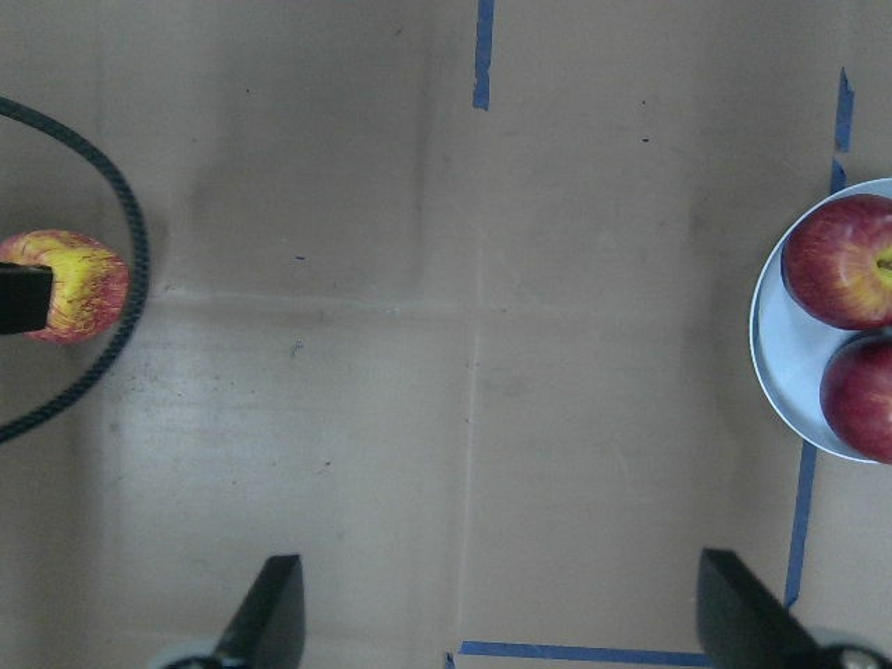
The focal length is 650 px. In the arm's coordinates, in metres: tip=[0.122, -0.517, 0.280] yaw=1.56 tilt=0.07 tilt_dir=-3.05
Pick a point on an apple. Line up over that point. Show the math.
Apple: pixel (838, 251)
Going straight down, the gripper lands at: (473, 407)
Error right in the picture ≈ 0.200 m
Error up in the picture ≈ 0.093 m
Picture right, in the arm's axes = (cos(yaw), sin(yaw)) = (cos(1.56), sin(1.56)) = (0.011, 1.000)
Picture up, in the arm's axes = (-sin(yaw), cos(yaw)) = (-1.000, 0.011)
Move = error right × picture right + error up × picture up = 0.200 × (0.011, 1.000) + 0.093 × (-1.000, 0.011) = (-0.091, 0.201) m
New position = tip + move = (0.122, -0.517) + (-0.091, 0.201) = (0.031, -0.316) m
Distance to move = √((-0.091)² + 0.201²) = 0.221 m
Already lined up (within 0.02 m)? 0.221 ≥ 0.02, so no
